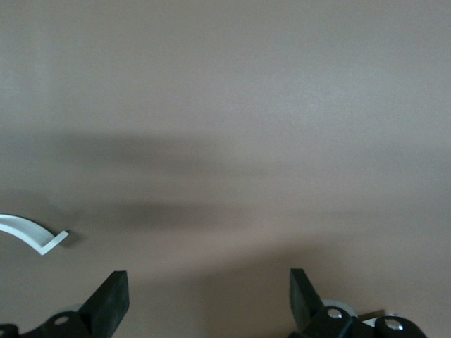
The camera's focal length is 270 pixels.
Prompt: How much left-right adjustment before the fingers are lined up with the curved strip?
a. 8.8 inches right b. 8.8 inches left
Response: b.

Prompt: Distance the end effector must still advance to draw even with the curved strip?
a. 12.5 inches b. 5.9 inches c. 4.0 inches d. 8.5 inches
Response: b.

